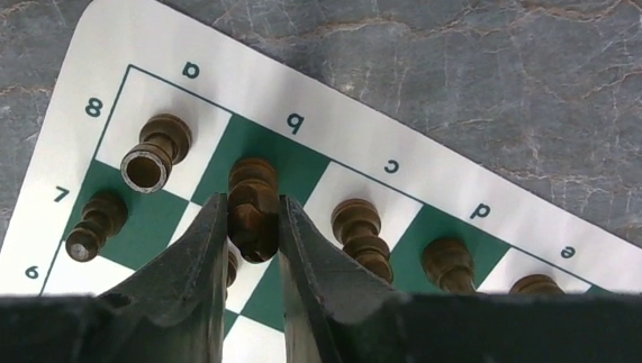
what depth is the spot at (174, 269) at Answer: About 8.8 cm
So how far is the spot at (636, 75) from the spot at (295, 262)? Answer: About 13.5 cm
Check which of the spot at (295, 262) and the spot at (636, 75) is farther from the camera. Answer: The spot at (636, 75)
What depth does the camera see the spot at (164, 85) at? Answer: About 15.1 cm
